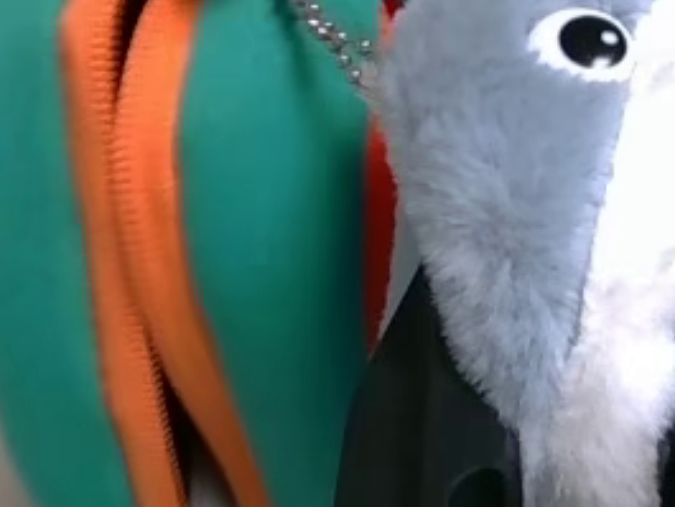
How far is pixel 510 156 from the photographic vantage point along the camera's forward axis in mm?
94

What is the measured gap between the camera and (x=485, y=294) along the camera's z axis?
0.093 meters

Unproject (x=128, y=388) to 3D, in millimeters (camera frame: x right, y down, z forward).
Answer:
(-32, 21, 164)

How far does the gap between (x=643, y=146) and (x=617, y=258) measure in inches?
0.44

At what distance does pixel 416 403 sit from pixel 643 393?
21 mm

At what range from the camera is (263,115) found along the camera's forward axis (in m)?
0.147

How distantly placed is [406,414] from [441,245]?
1.6 cm

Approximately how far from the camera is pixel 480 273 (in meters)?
0.094

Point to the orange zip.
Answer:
[136,210]

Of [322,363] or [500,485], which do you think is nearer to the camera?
[500,485]

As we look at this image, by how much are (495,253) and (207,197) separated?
6.4 centimetres

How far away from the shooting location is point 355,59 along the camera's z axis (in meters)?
0.148

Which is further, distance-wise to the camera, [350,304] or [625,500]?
[350,304]

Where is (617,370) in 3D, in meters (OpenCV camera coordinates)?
(0.025, 0.010, 0.087)

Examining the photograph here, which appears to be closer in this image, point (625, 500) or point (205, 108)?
point (625, 500)

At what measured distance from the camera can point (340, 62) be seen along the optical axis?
0.148m

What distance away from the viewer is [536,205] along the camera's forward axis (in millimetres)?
93

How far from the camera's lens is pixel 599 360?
0.088m
